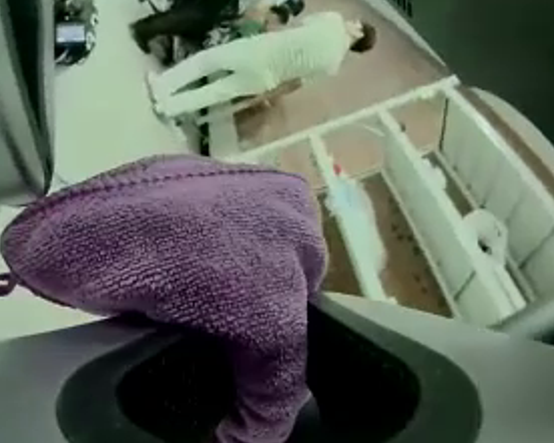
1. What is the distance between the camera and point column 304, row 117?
268.9 cm
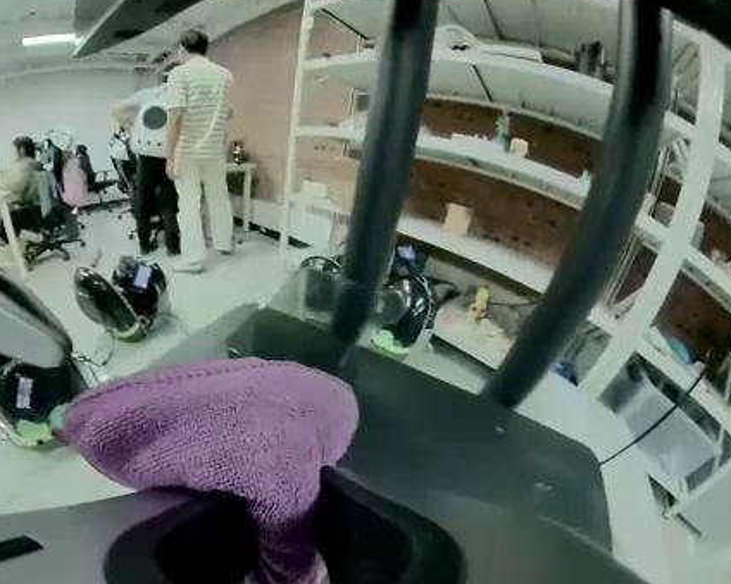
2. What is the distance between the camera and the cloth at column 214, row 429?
5.9 cm
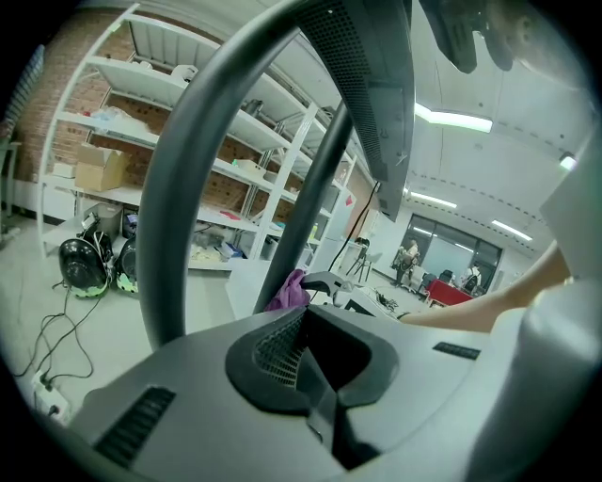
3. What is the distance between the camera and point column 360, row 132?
17.3 cm
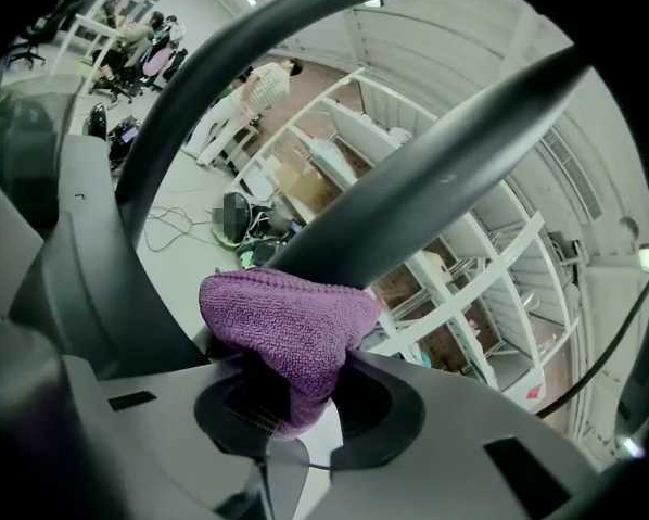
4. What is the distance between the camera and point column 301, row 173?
109.0 cm
